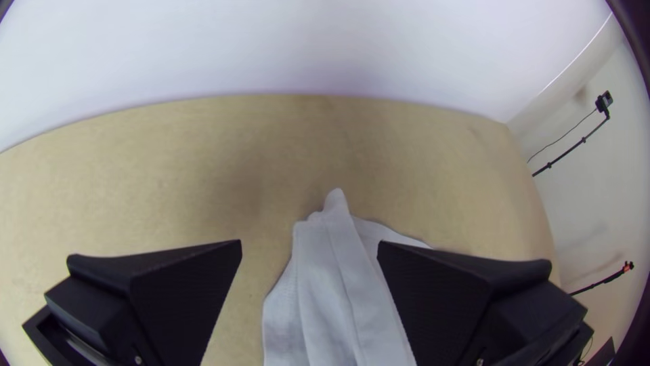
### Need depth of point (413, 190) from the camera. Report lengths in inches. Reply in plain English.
8.7 inches from the camera.

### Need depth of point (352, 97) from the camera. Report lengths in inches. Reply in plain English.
9.8 inches from the camera.

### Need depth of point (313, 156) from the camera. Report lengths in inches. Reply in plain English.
7.7 inches from the camera.

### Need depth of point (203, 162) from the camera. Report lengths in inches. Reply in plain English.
6.3 inches from the camera.

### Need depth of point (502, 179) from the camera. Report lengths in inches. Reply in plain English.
12.6 inches from the camera.

